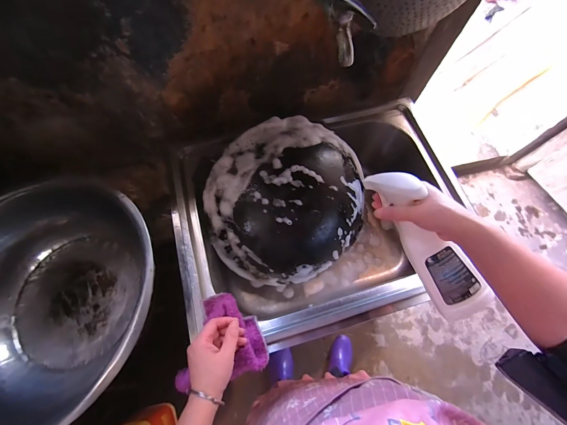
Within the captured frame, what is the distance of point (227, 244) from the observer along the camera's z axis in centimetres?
58.1

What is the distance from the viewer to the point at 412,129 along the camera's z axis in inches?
26.16

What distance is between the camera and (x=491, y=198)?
58.57 inches

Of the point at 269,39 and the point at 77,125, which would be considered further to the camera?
the point at 77,125

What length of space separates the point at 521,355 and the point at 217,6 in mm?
579

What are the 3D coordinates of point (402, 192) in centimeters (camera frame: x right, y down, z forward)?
(16.3, -2.8, 37.1)

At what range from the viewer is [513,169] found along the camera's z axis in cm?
148.2

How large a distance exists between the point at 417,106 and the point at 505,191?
1056 millimetres

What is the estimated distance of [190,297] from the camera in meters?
0.480

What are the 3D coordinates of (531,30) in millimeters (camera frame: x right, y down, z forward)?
(1316, -965, 1445)

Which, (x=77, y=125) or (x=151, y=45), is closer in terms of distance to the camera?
(x=151, y=45)

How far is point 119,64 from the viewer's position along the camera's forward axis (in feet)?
1.487

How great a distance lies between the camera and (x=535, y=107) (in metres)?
1.392

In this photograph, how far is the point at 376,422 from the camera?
24.0 cm

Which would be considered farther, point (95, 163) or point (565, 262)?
point (565, 262)

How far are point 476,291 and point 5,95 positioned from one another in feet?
2.656

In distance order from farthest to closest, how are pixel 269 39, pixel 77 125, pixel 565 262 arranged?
pixel 565 262 > pixel 77 125 > pixel 269 39

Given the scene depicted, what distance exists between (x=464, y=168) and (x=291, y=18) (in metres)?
1.396

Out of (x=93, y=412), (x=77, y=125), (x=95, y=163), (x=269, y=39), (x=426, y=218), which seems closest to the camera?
(x=426, y=218)

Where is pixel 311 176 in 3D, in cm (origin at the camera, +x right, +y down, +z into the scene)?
(5.5, -7.1, 54.1)

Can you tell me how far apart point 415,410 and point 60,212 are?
0.655 metres

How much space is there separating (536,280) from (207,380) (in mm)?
406

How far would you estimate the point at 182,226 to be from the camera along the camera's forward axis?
1.717 feet
